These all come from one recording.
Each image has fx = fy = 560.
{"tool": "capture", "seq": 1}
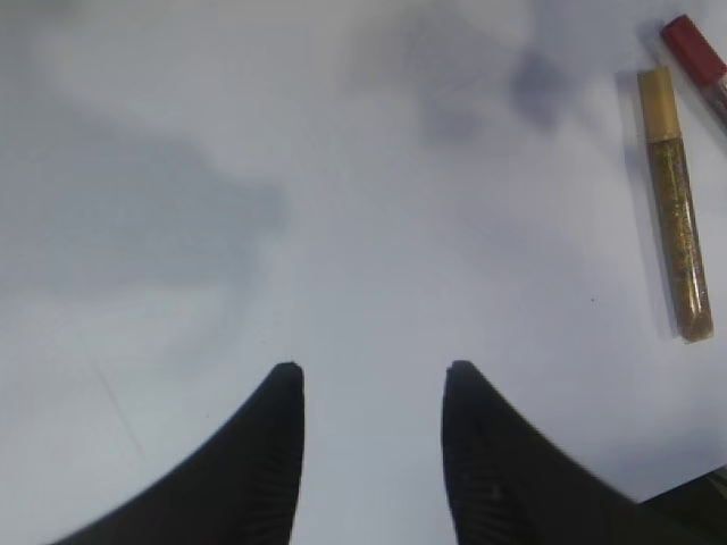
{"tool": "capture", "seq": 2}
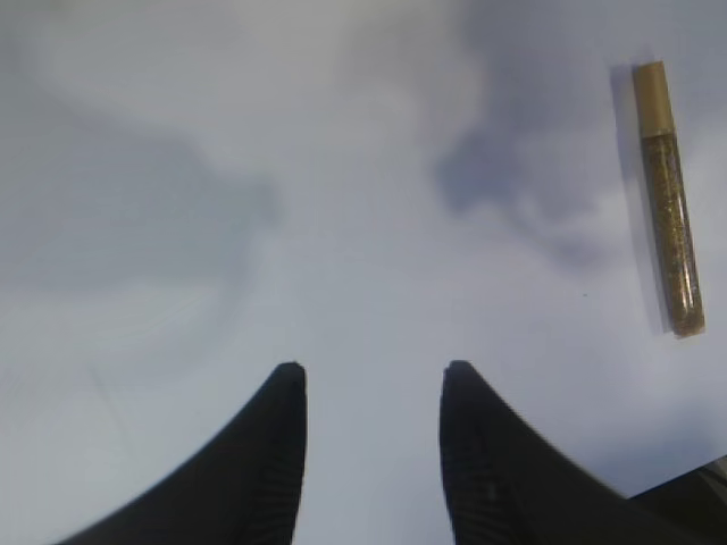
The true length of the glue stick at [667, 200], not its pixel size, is 0.13 m.
